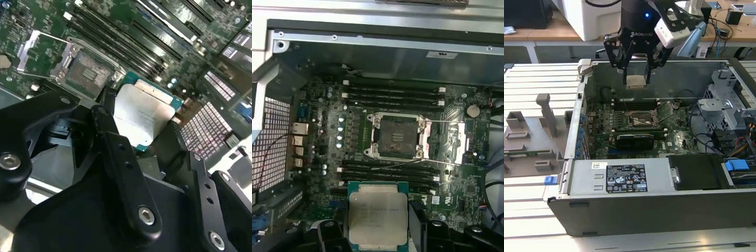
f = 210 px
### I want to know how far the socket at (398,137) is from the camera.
33.5 centimetres.

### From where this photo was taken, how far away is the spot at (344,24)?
18.7 centimetres.

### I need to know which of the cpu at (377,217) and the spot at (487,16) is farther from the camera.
The spot at (487,16).

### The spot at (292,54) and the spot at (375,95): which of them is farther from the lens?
The spot at (375,95).

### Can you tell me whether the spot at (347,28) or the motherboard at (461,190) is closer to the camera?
The spot at (347,28).

